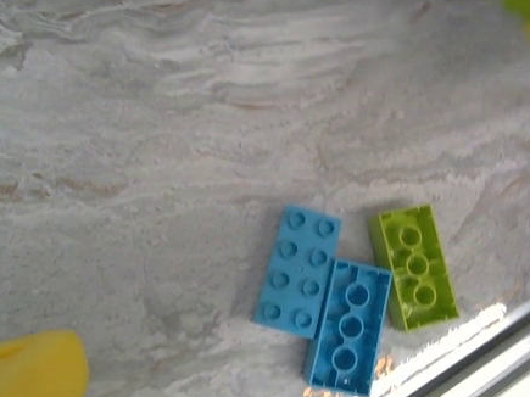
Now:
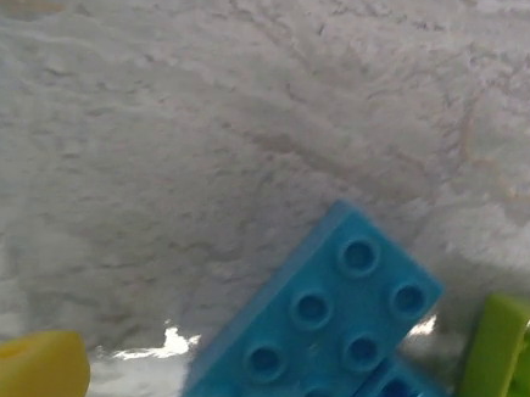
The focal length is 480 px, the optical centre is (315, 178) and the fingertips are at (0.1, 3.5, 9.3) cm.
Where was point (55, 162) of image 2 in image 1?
[150, 251]
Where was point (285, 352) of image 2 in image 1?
[288, 271]
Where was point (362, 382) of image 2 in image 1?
[327, 271]
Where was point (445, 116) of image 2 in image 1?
[310, 155]
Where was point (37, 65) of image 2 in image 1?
[126, 213]
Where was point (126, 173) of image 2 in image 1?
[183, 242]
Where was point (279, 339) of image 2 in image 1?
[283, 266]
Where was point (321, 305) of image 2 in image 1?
[293, 245]
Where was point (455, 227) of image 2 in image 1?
[339, 199]
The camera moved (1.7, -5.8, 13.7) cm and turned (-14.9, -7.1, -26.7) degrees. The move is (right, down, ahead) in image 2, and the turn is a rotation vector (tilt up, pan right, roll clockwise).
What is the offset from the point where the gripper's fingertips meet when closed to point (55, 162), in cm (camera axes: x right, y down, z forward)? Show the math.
Match in image 1: (150, 251)
Lens distortion: small
With the camera's turn undone = (150, 251) rotated by (14.9, 7.1, 26.7) degrees = (224, 63)
Shift in x = 224 - 55 = 169 px
Pixels from centre = 224 - 315 = -91 px
Depth = (focal length × move right - pixels from centre × move ahead) / shift = (480 × 1.7 - (-91) × 13.7) / 169 = (816 - (-1246.7)) / 169 = 2062.7 / 169 = 12.2 cm
Right of the camera = (x - centre x) × depth / focal length = (55 - 315) × 12.2 / 480 = -6.6 cm
Down from the camera = (y - centre y) × depth / focal length = (162 - 178) × 12.2 / 480 = -0.4 cm
From the fingertips = (right, down, depth) - fingertips = (-6.6, -0.4, 12.2) - (0.1, 3.5, 9.3) = (-6.7, -3.9, 2.9) cm
Would the fingertips close on that exact spot? no
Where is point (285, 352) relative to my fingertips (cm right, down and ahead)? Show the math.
Match in image 1: (288, 271)
Lens distortion: small
With the camera's turn undone = (288, 271) rotated by (14.9, 7.1, 26.7) degrees = (336, 141)
Shift in y = 141 - 352 = -211 px
Pixels from centre = 141 - 178 = -37 px
Depth = (focal length × move down - pixels from centre × move ahead) / shift = (480 × (-5.8) - (-37) × 13.7) / (-211) = (-2784 - (-506.9)) / (-211) = -2277.1 / (-211) = 10.8 cm
Right of the camera = (x - centre x) × depth / focal length = (285 - 315) × 10.8 / 480 = -0.7 cm
Down from the camera = (y - centre y) × depth / focal length = (352 - 178) × 10.8 / 480 = 3.9 cm
From the fingertips = (right, down, depth) - fingertips = (-0.7, 3.9, 10.8) - (0.1, 3.5, 9.3) = (-0.8, 0.4, 1.5) cm
Would the fingertips close on that exact spot? maybe
